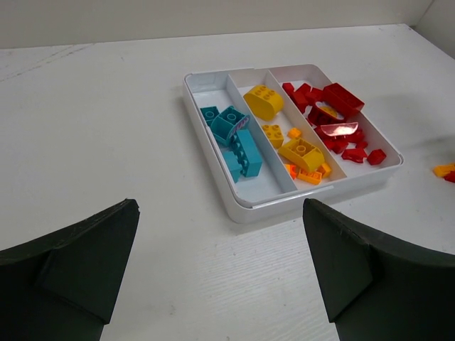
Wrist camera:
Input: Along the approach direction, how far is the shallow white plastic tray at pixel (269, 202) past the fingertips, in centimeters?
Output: 10 cm
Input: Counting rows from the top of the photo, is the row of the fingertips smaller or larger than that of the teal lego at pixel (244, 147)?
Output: Larger
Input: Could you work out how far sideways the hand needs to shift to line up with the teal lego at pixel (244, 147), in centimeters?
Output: Right by 3 cm
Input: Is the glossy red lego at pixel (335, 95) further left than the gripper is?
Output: No
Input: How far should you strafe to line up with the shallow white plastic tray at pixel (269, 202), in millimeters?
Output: Right by 53 mm
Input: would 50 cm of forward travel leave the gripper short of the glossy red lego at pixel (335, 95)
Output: No
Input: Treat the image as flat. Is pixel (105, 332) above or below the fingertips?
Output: Below
